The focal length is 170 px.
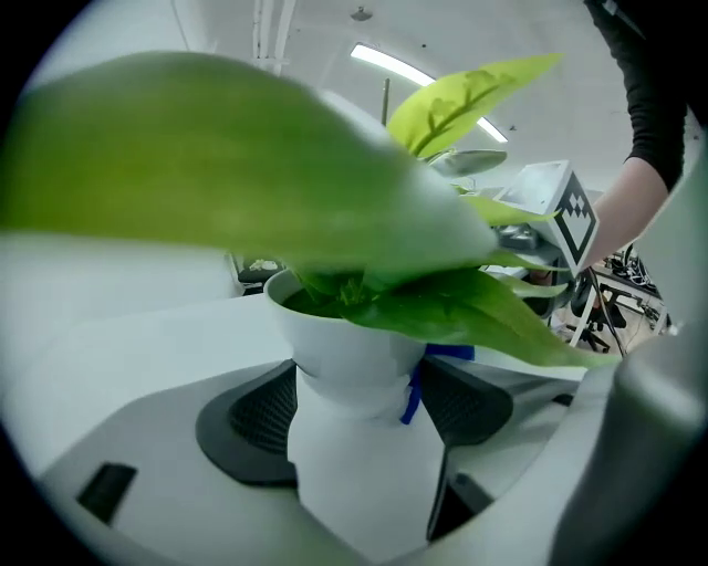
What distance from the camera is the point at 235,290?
1690 mm

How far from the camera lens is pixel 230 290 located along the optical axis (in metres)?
1.548

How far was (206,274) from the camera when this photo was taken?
1.024 m

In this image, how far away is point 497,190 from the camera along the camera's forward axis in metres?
3.304

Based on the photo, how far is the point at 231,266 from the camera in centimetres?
166.7

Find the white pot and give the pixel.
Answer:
(349, 366)

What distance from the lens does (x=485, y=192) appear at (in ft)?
11.557

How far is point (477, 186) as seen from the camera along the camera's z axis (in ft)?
11.862
